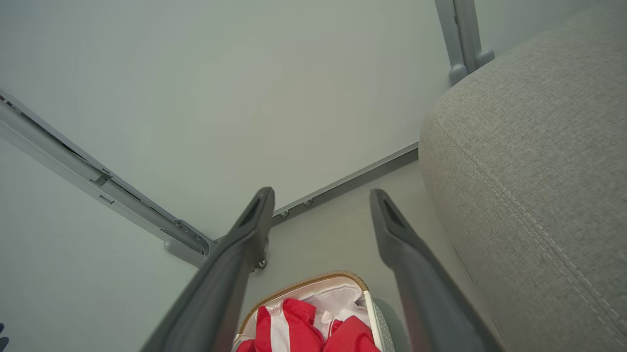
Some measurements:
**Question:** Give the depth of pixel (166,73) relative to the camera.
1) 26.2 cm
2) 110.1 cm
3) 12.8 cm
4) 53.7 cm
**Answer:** 4

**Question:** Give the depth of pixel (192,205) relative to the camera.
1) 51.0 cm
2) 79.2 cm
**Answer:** 2

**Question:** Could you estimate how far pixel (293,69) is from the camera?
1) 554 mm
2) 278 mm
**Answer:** 1

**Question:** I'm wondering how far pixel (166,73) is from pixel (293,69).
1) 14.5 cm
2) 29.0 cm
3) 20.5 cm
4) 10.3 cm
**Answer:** 2

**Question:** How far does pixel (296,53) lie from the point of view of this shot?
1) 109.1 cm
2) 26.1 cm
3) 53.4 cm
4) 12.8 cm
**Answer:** 3

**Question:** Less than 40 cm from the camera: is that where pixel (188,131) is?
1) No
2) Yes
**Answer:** 1

